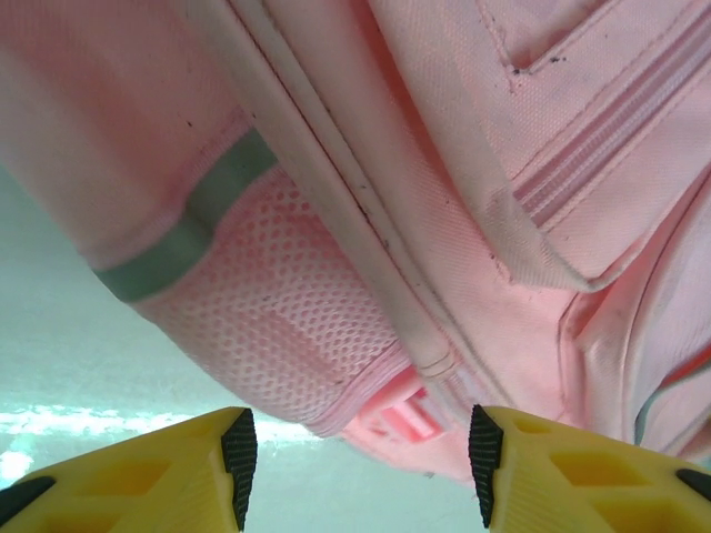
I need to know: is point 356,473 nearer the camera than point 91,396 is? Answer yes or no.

no

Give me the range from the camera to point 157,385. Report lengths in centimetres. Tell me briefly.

The distance between the lens and point 157,385 is 14.8 cm.

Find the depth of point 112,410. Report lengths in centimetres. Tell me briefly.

The distance from the camera to point 112,410 is 14.3 cm.

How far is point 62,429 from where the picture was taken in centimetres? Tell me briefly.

The camera sees point 62,429 at a depth of 13.6 cm.

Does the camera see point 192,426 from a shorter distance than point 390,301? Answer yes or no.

yes

